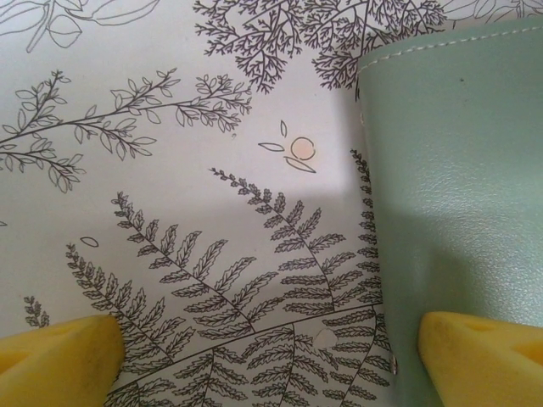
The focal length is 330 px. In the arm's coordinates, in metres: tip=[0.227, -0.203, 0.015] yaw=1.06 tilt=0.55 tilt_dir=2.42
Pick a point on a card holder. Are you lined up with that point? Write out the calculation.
Card holder: pixel (458, 195)
Where the gripper would land: (278, 320)
Error right in the picture ≈ 0.046 m
Error up in the picture ≈ 0.035 m
Picture right, in the arm's axes = (cos(yaw), sin(yaw)) = (cos(1.06), sin(1.06)) = (0.489, 0.872)
Picture up, in the arm's axes = (-sin(yaw), cos(yaw)) = (-0.872, 0.489)
Move = error right * picture right + error up * picture up = 0.046 * (0.489, 0.872) + 0.035 * (-0.872, 0.489) = (-0.008, 0.057) m
Goal = tip + move = (0.227, -0.203) + (-0.008, 0.057) = (0.219, -0.146) m
Length of the move = sqrt((-0.008)^2 + 0.057^2) = 0.058 m
Lined up (within 0.02 m)? 0.058 >= 0.02, so no
